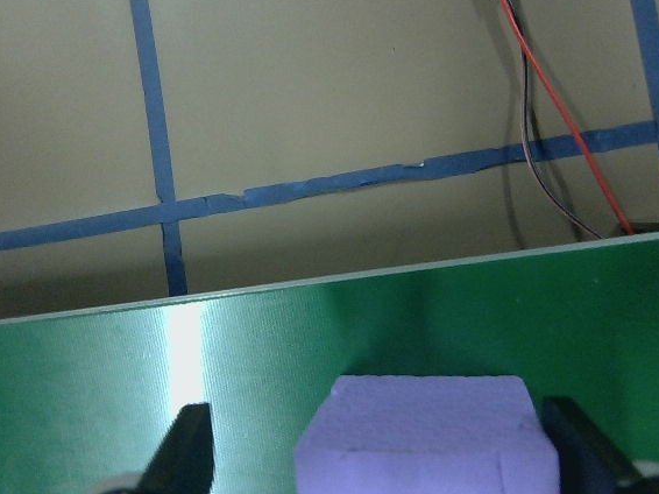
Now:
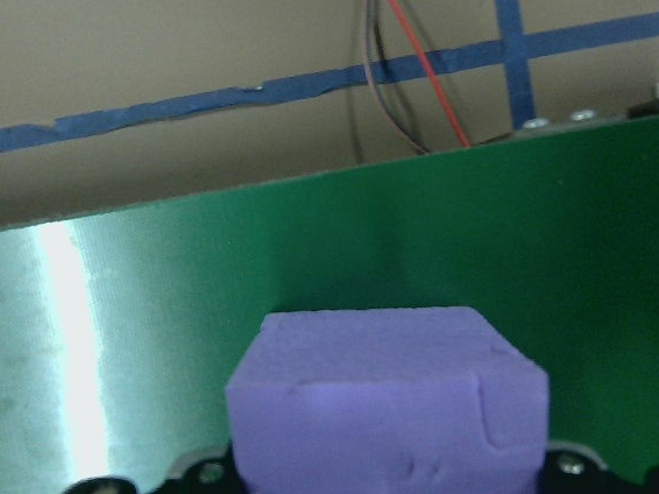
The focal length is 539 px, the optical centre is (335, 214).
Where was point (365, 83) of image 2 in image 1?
[520, 161]
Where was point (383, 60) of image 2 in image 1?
[539, 139]
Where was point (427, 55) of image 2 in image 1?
[582, 135]
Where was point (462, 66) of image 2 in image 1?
[616, 146]
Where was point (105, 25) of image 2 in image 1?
[289, 111]
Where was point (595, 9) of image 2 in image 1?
out of view
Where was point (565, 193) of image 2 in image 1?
out of view
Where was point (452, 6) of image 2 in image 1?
[606, 90]
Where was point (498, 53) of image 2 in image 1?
[653, 133]
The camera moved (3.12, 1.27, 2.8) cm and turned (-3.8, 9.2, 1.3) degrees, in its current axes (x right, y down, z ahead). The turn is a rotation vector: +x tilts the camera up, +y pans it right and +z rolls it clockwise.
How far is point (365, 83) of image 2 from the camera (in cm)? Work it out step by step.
Same point in image 1: (520, 161)
Lens distortion: small
With the camera's turn undone = (520, 161) rotated by (3.8, -9.2, -1.3) degrees = (427, 124)
Parallax in x = 427 - 365 = 62 px
Pixels from centre = 427 - 335 = 92 px
Depth = (focal length · move right - pixels from centre · move ahead) / parallax = (539 · 3.12 - 92 · 2.8) / 62 = (1681.68 - 257.6) / 62 = 1424.08 / 62 = 23.0 cm
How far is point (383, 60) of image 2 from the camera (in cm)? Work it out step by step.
Same point in image 1: (539, 139)
Lens distortion: small
With the camera's turn undone = (539, 139) rotated by (3.8, -9.2, -1.3) degrees = (445, 103)
Parallax in x = 445 - 383 = 62 px
Pixels from centre = 445 - 335 = 110 px
Depth = (focal length · move right - pixels from centre · move ahead) / parallax = (539 · 3.12 - 110 · 2.8) / 62 = (1681.68 - 308) / 62 = 1373.68 / 62 = 22.2 cm
